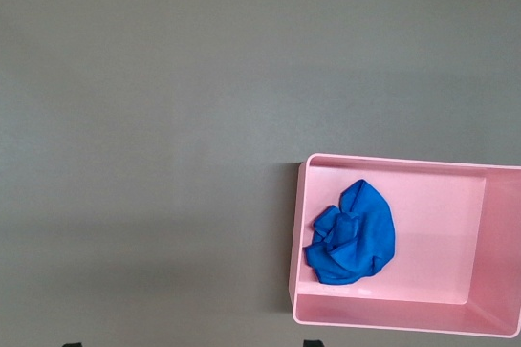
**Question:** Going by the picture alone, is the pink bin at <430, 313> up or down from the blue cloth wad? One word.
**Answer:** down

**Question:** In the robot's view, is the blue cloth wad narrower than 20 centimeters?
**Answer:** yes

